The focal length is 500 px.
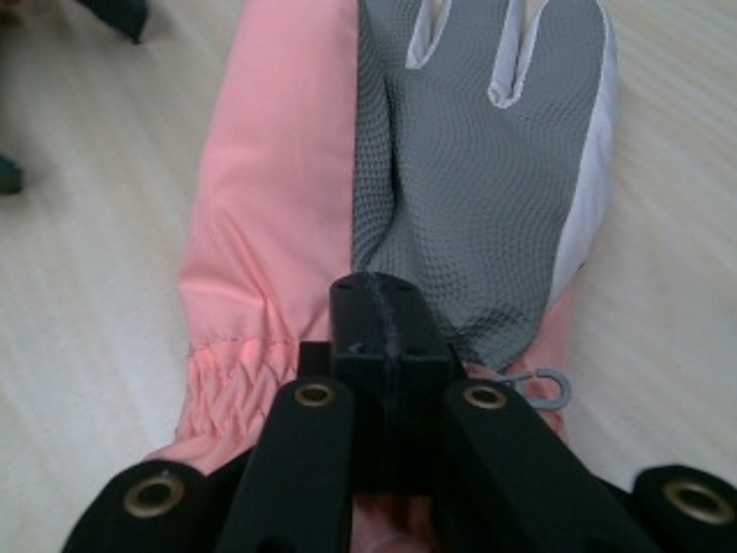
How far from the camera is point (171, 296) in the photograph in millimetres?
146

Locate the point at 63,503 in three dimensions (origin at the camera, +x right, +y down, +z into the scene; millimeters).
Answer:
(-79, 59, 121)

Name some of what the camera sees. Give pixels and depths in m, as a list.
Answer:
- light wooden tabletop (5,372): 0.138 m
- small grey metal hook (544,388): 0.106 m

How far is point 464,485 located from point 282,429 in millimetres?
25

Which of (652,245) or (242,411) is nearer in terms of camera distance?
(242,411)

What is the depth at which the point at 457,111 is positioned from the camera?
0.153m

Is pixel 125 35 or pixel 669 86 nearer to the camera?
pixel 669 86

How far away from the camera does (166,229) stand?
0.512 feet

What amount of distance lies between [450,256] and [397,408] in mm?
45

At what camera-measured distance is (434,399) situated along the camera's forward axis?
0.079m

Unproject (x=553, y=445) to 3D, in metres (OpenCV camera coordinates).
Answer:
(0.022, 0.021, 0.063)

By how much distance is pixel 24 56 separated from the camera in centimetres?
20.1

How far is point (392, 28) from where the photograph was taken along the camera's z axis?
0.172m

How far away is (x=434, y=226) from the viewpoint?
0.397ft

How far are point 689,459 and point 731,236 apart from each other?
0.064 meters

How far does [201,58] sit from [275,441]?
17.6 centimetres

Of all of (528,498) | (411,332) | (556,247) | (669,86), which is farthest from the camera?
(669,86)

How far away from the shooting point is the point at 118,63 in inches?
7.62
